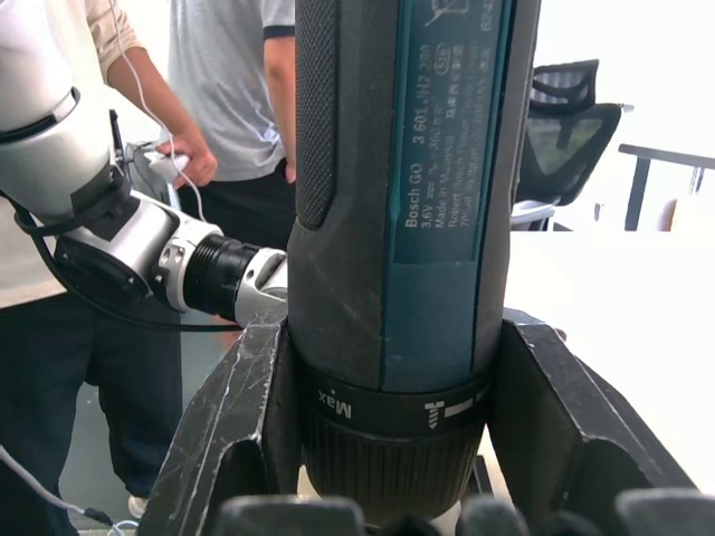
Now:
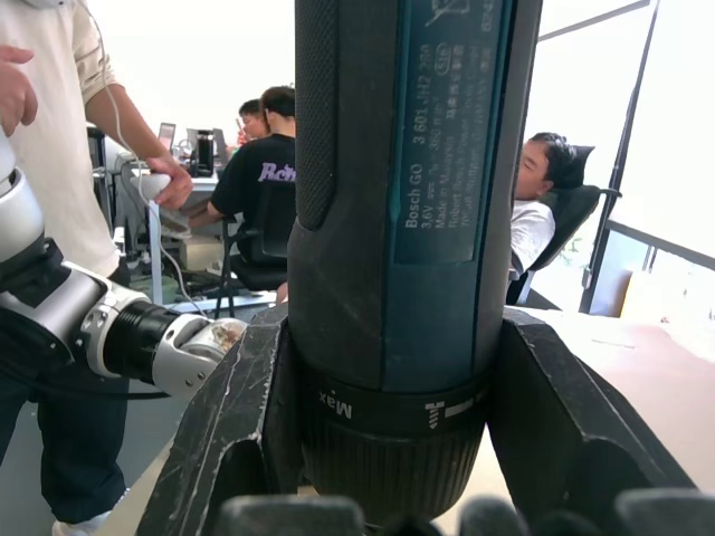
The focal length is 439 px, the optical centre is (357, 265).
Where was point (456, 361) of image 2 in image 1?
on the gripper
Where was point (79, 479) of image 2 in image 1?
[147, 456]
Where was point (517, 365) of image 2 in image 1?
on the gripper
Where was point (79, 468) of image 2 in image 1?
[146, 446]
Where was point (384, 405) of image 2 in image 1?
on the gripper
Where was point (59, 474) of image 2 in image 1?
[127, 453]
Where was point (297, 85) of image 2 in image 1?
on the gripper
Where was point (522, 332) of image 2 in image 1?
on the gripper
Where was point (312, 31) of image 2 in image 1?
on the gripper
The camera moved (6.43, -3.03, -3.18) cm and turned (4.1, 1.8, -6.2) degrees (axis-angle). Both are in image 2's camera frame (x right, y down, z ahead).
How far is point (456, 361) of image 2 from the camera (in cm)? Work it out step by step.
Match in image 1: it moves with the camera, so can't triangulate
Depth ≈ 7.0 cm
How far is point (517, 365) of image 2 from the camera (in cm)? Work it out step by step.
Match in image 1: it moves with the camera, so can't triangulate
Depth ≈ 7.2 cm
